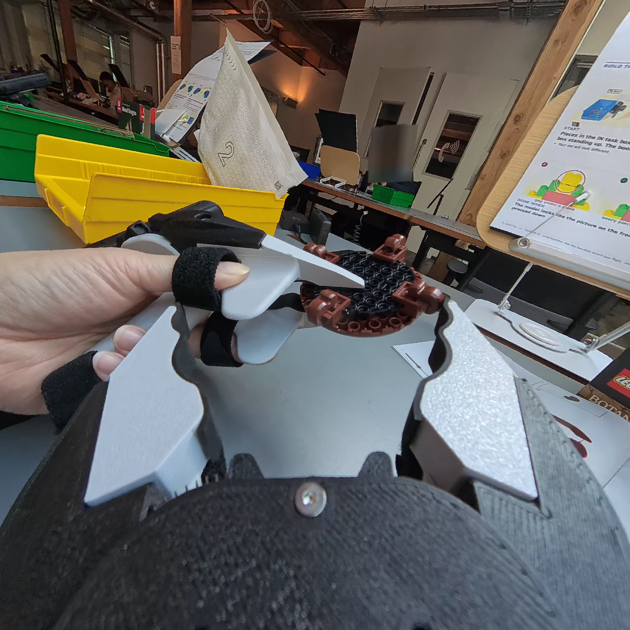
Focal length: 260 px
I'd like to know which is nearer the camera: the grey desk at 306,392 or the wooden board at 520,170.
The grey desk is closest.
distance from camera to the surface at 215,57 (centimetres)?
Close to 92.9 centimetres.
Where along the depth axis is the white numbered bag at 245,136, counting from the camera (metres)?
0.442 metres.
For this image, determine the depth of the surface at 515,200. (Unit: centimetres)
Roughly 37.9 centimetres from the viewpoint.
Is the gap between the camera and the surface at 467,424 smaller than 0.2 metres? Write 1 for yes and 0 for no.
1
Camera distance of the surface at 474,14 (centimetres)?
The surface at 474,14 sits about 335.7 centimetres away.
